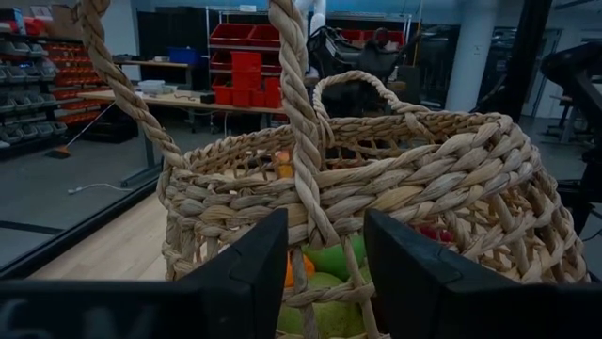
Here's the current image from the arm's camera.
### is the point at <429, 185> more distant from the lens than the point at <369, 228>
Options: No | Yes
Yes

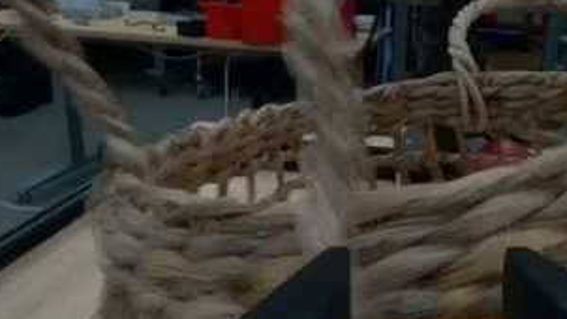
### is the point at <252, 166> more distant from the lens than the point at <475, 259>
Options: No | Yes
Yes

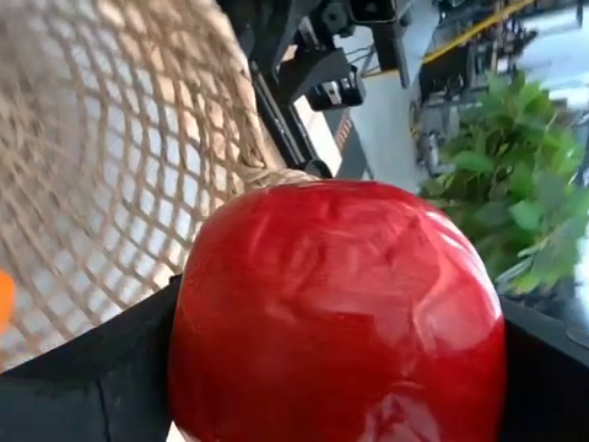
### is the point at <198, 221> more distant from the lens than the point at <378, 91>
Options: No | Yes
No

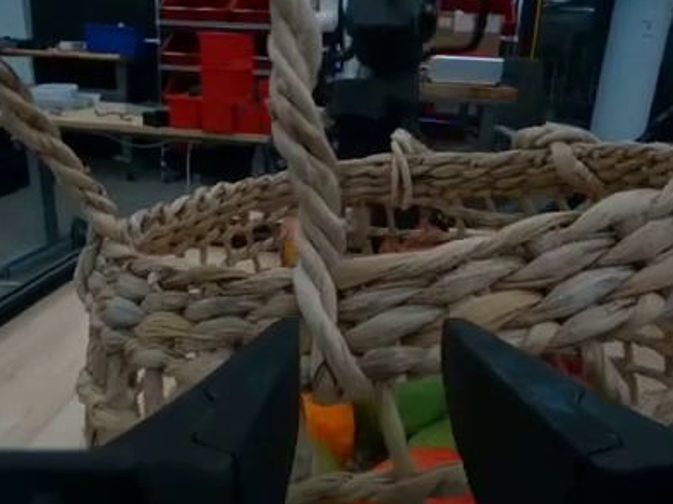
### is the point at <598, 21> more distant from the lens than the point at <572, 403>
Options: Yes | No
Yes

